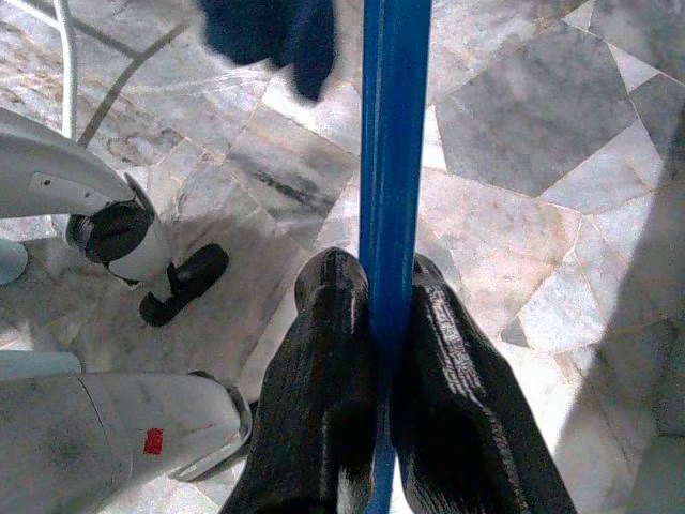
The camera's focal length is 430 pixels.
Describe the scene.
Two black gripper fingers are around a long blue bar, above a floor of irregular grey and white marble pieces. A dark blue, fabric-like object is at the top, and white machine parts are on the left. Bright light and shadows fall across the floor.
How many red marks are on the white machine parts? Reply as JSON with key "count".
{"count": 1}
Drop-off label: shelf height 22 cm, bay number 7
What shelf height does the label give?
22 cm
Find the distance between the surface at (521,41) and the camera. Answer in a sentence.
Relative to the camera, the surface at (521,41) sits at a depth of 98.7 centimetres.
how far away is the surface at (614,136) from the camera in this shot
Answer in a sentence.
As far as I can tell, the surface at (614,136) is 91.1 centimetres from the camera.
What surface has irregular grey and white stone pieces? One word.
Floor
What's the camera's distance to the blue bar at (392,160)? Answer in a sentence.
The blue bar at (392,160) appears at a camera distance of 6.8 centimetres.
